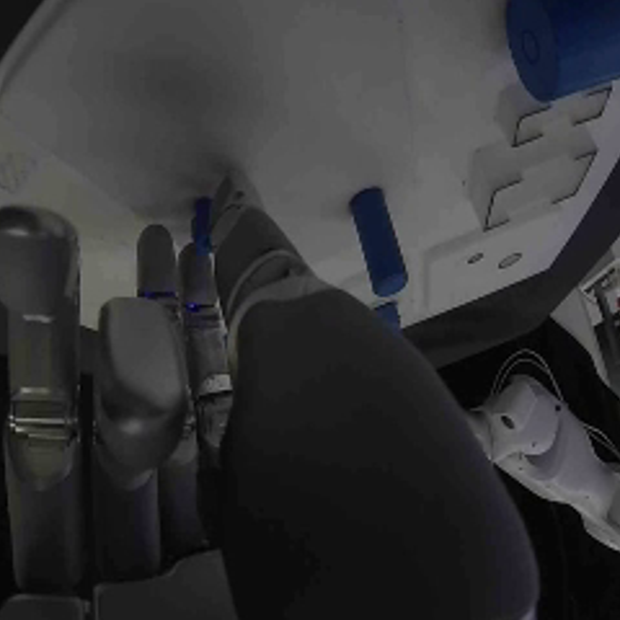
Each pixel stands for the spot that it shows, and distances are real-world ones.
Now find how far the spot at (241,122) is from the spot at (365,254). No need to be exact.
7cm
How much distance separates the camera from the spot at (130,202)? No need to be exact.
11cm
Calculate the distance from the spot at (350,153) to the spot at (71,68). No need to be exact.
10cm
Looking at this photo, what's the depth of the spot at (365,254)? No need to be exact.
15cm
How far off is the spot at (484,81) from whoever took this picture? No need to be exact.
13cm
Measure the spot at (130,202) to the spot at (89,246), straight line. No need to be exact.
5cm
distance from camera to the spot at (89,246)? No need to be exact.
14cm
